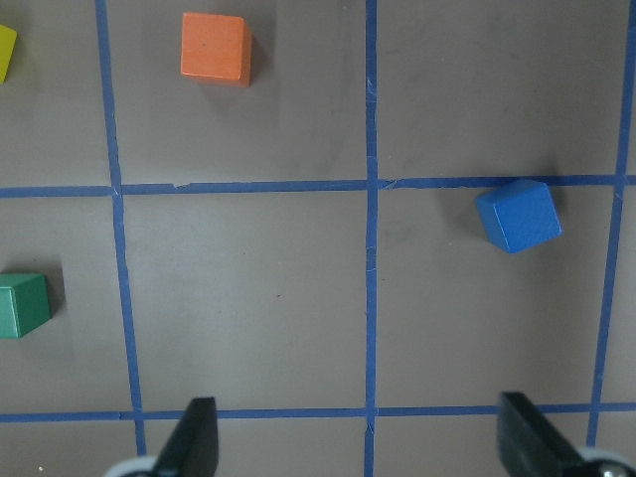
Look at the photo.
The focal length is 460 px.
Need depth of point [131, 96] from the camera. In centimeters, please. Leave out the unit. 42.5
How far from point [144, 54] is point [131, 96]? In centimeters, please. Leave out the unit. 4.0
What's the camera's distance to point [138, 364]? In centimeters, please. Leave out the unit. 47.4
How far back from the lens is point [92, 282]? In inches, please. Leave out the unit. 18.0
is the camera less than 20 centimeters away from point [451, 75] No.
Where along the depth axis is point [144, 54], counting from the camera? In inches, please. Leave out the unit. 16.5
